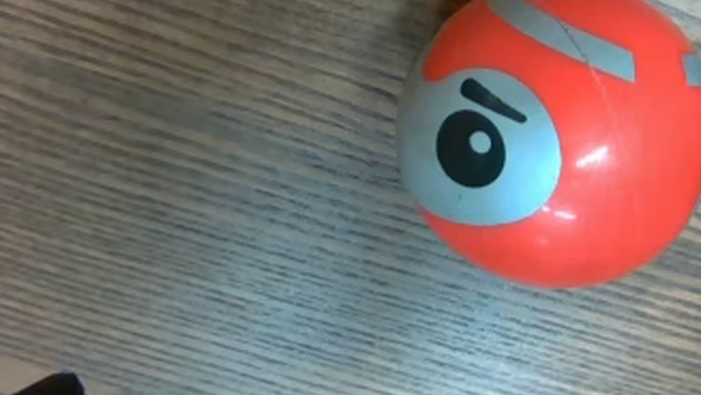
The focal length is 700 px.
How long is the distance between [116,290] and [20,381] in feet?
0.15

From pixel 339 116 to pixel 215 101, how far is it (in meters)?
0.03

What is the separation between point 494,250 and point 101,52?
0.11 m

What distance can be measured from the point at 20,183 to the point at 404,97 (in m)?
0.11

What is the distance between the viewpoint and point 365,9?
0.510 ft

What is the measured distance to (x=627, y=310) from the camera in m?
0.18

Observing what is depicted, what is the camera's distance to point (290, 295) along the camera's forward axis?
18.9cm

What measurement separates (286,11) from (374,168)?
0.04 meters

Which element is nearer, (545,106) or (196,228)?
(545,106)

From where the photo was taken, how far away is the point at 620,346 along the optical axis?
18.1cm

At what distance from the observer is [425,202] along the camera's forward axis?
0.400 ft

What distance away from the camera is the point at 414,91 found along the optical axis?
4.77 inches

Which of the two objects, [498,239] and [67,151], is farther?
[67,151]

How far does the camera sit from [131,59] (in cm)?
16.8

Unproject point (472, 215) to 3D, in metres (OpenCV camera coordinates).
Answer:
(0.020, 0.003, 0.114)

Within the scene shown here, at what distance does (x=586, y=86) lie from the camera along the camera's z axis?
0.338ft

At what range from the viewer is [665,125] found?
104 millimetres

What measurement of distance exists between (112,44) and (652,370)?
0.528 feet

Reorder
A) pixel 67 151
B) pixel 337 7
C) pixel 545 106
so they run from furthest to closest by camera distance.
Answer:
pixel 67 151 → pixel 337 7 → pixel 545 106

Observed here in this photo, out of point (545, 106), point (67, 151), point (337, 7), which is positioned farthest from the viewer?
point (67, 151)

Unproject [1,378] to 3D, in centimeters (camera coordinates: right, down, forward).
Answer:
(-9.9, 5.1, 21.3)

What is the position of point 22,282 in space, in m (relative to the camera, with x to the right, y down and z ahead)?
(-0.087, 0.022, 0.198)

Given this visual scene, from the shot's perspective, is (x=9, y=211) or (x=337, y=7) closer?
(x=337, y=7)
